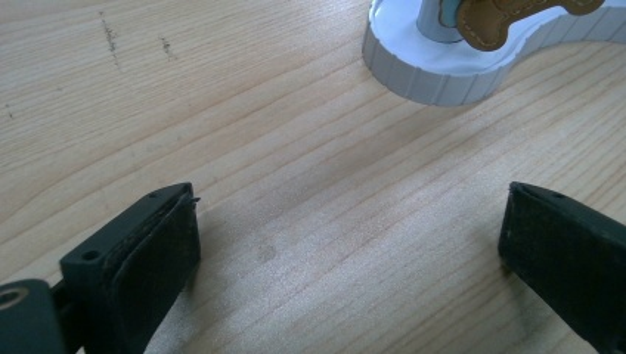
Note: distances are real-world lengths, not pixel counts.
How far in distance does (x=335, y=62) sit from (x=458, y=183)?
67 millimetres

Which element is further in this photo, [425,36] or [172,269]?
[425,36]

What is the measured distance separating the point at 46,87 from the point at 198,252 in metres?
0.098

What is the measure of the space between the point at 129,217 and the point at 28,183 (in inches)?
2.82

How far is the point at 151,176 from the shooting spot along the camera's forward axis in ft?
0.351

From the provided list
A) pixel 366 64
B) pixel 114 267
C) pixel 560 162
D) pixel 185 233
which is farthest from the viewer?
pixel 366 64

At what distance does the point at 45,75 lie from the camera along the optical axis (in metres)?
0.128

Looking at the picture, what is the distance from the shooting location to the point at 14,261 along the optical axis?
0.310ft

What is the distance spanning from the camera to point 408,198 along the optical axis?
102 mm

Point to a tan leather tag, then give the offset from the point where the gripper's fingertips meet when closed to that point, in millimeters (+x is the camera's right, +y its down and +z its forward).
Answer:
(510, 18), offset (49, -55, -19)

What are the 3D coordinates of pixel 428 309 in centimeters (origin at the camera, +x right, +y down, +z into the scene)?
(3.2, 3.6, 8.7)

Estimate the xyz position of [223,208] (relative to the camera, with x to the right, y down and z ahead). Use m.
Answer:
(-0.028, 0.010, 0.102)

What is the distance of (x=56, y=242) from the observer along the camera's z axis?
97 mm

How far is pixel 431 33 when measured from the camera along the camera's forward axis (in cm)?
11.6

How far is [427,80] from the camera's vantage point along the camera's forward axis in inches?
4.38

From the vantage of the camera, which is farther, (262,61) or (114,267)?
(262,61)

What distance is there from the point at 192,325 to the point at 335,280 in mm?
41

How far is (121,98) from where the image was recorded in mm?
123
